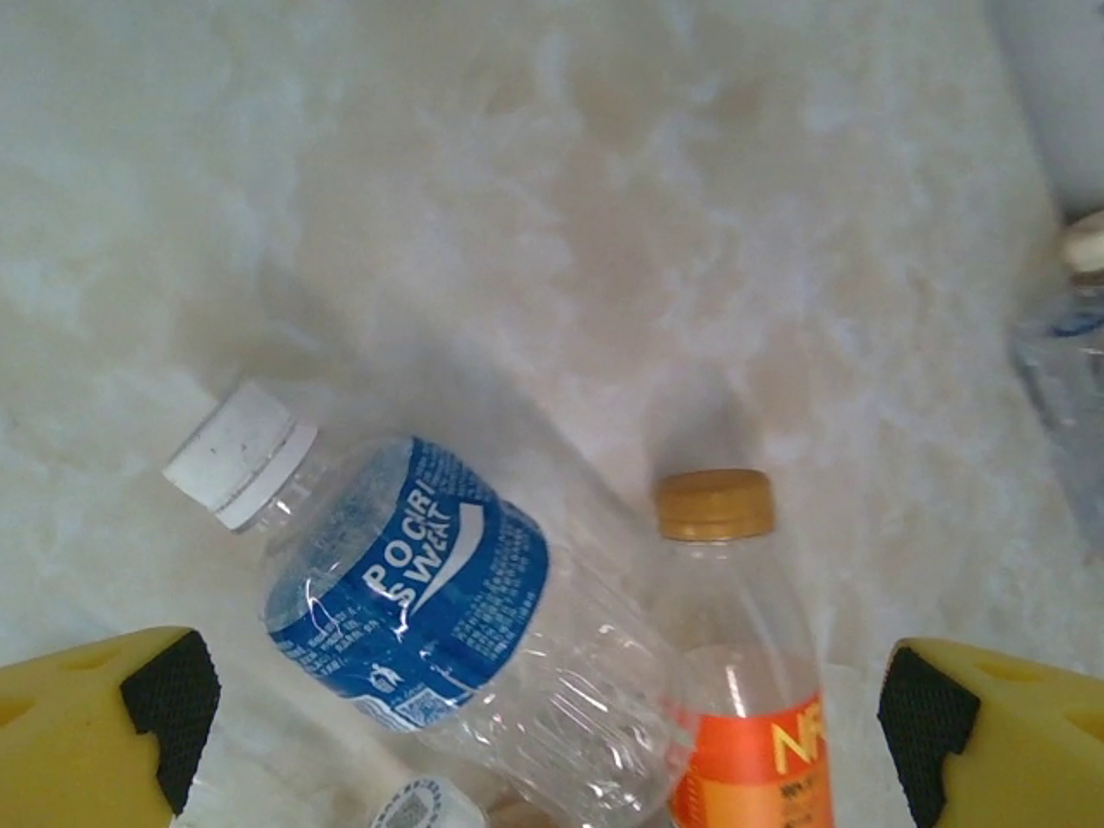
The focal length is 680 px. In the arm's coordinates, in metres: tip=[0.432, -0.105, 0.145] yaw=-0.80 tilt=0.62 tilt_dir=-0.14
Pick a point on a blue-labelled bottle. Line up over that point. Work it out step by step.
Blue-labelled bottle: at (414, 595)
Going straight down, the gripper lands at: (401, 549)
Offset right in the image ≈ 0.003 m
Offset up in the image ≈ -0.011 m
Image right, in the arm's axes = (cos(yaw), sin(yaw)) = (cos(-0.80), sin(-0.80)) = (0.697, -0.717)
Image up, in the arm's axes = (-sin(yaw), cos(yaw)) = (0.717, 0.697)
Move = offset right · image right + offset up · image up = 0.003 · (0.697, -0.717) + (-0.011) · (0.717, 0.697) = (-0.006, -0.010) m
New position = tip + move = (0.432, -0.105) + (-0.006, -0.010) = (0.426, -0.115) m
Distance to move = √((-0.006)² + (-0.010)²) = 0.012 m
Lined up already (within 0.02 m)? 0.012 < 0.02, so yes
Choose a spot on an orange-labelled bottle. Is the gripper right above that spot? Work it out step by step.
Orange-labelled bottle: at (747, 689)
Going straight down, the gripper lands at: (401, 549)
Offset right in the image ≈ 0.116 m
Offset up in the image ≈ -0.064 m
Image right, in the arm's axes = (cos(yaw), sin(yaw)) = (cos(-0.80), sin(-0.80)) = (0.697, -0.717)
Image up, in the arm's axes = (-sin(yaw), cos(yaw)) = (0.717, 0.697)
Move = offset right · image right + offset up · image up = 0.116 · (0.697, -0.717) + (-0.064) · (0.717, 0.697) = (0.035, -0.128) m
New position = tip + move = (0.432, -0.105) + (0.035, -0.128) = (0.467, -0.233) m
Distance to move = √(0.035² + (-0.128)²) = 0.133 m
Lined up (within 0.02 m)? 0.133 ≥ 0.02, so no
